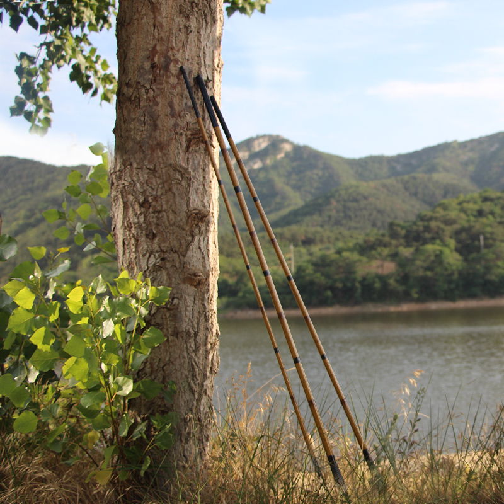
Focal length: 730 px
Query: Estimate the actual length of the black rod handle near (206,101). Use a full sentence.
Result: End to end, the black rod handle near (206,101) spans about 0.14 m.
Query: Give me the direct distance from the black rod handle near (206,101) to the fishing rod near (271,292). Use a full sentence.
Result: In the real scene, the black rod handle near (206,101) and the fishing rod near (271,292) are separated by 0.51 m, point to point.
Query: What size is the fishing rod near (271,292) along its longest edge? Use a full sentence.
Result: Measured end to end, the fishing rod near (271,292) is approximately 1.11 m.
